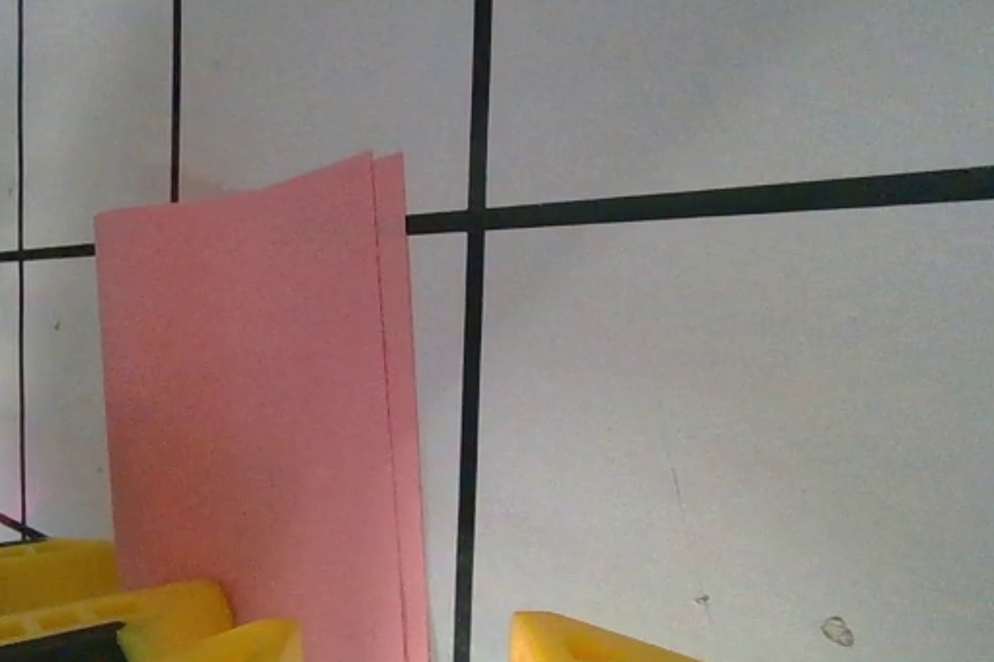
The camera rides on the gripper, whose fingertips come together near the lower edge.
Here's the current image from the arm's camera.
Input: The pink paper at (x=258, y=306) — how much sideways and how much up or down to line up? (in m)
Output: 0.033 meters to the left, 0.004 meters up
Input: In the direction the gripper is pointing, how far off is the pink paper at (x=258, y=306)? (in m)
Output: about 0.104 meters
